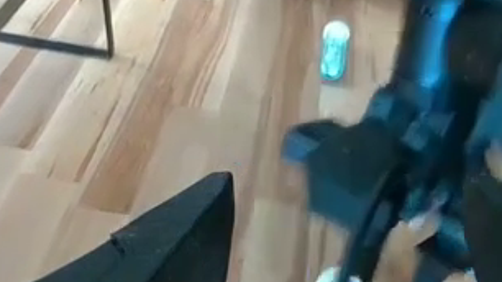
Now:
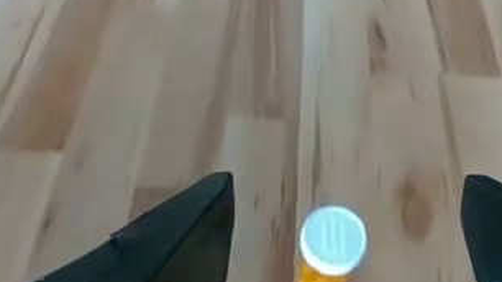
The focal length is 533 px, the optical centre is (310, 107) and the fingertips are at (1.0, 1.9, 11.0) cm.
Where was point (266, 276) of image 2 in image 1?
out of view
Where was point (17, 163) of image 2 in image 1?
[93, 220]
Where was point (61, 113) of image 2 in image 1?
[127, 185]
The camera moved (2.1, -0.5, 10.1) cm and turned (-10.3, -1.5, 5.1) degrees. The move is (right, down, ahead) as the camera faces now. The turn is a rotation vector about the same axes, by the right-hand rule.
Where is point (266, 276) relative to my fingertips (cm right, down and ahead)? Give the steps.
In image 1: out of view, so can't triangulate
Estimated depth ≈ 26.4 cm
Right of the camera = (x - centre x) · depth / focal length = (266 - 310) · 26.4 / 533 = -2.2 cm
Down from the camera = (y - centre y) · depth / focal length = (276 - 107) · 26.4 / 533 = 8.4 cm
From the fingertips = (right, down, depth) - fingertips = (-2.2, 8.4, 26.4) - (1.0, 1.9, 11.0) = (-3.2, 6.5, 15.4) cm
Is that point where the fingertips would close? no
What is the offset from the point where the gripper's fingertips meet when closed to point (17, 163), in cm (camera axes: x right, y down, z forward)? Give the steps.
In image 1: (93, 220)
Lens distortion: small
Corrected for the turn = (93, 220) rotated by (10.3, 1.5, -5.1) degrees = (120, 139)
Shift in x = 120 - 17 = 103 px
Pixels from centre = 120 - 310 = -190 px
Depth = (focal length · move right - pixels from centre · move ahead) / shift = (533 · 2.1 - (-190) · 10.1) / 103 = (1119.3 - (-1919)) / 103 = 3038.3 / 103 = 29.5 cm
Right of the camera ≈ -16.4 cm
Down from the camera ≈ 3.1 cm
From the fingertips = (right, down, depth) - fingertips = (-16.4, 3.1, 29.5) - (1.0, 1.9, 11.0) = (-17.4, 1.2, 18.5) cm
Is that point where the fingertips would close? no
